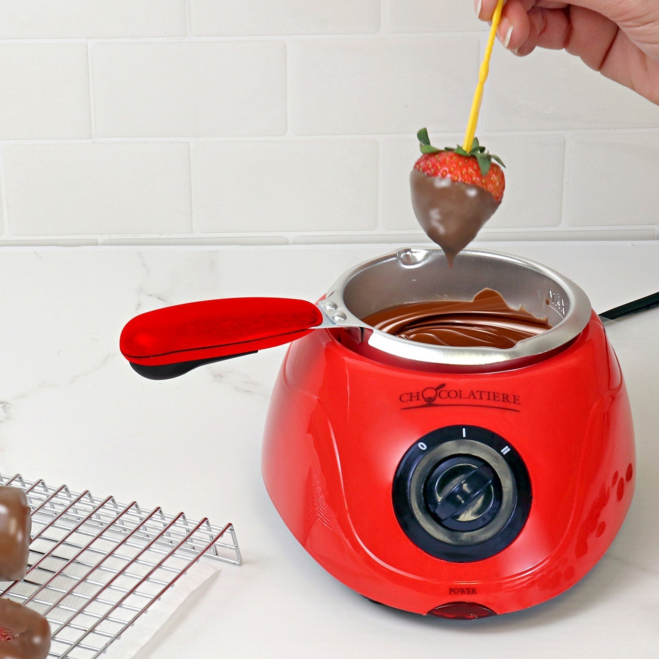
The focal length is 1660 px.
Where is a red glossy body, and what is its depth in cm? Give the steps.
Position in the image: (409, 402)
Opposite edges: (262, 459), (633, 473)
Size in pixels = √((633 - 262)² + (473 - 459)²) = 371 px
Real size ≈ 13.8 cm
Depth = focal length · real size / size in pixels = 1660 · 13.8 / 371 = 61.7 cm
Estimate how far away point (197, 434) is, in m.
0.753
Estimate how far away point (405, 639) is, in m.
0.624
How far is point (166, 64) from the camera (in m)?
0.898
